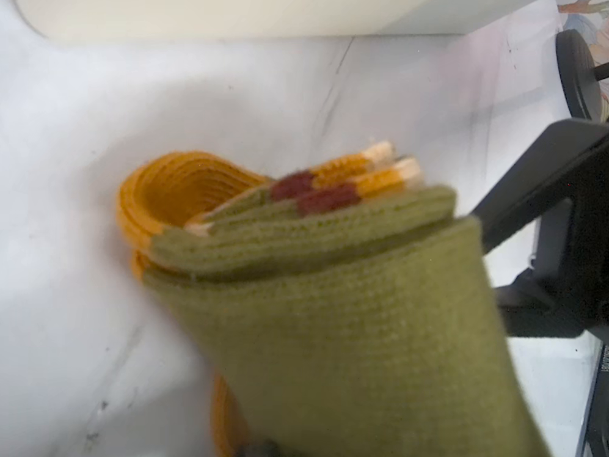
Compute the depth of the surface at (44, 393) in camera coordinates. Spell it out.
seven centimetres
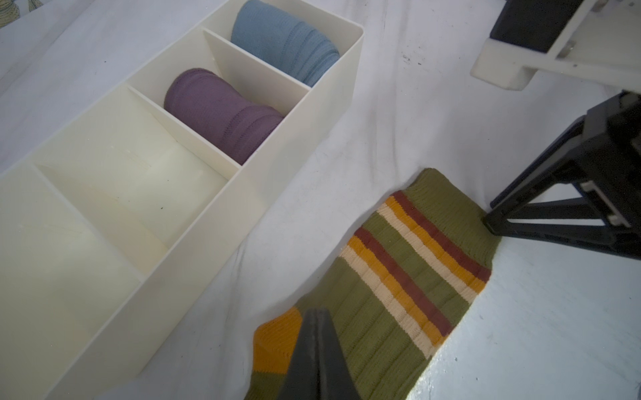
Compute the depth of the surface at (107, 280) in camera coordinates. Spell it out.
seventeen centimetres
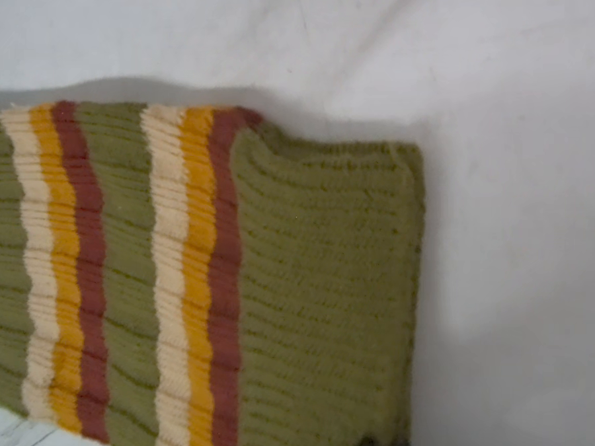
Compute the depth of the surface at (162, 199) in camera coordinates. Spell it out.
eleven centimetres
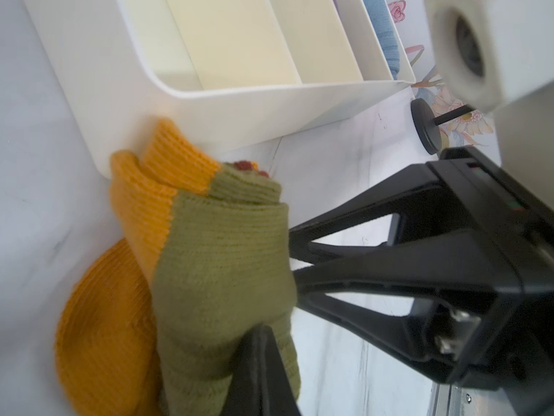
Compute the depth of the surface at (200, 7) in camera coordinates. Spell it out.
thirteen centimetres
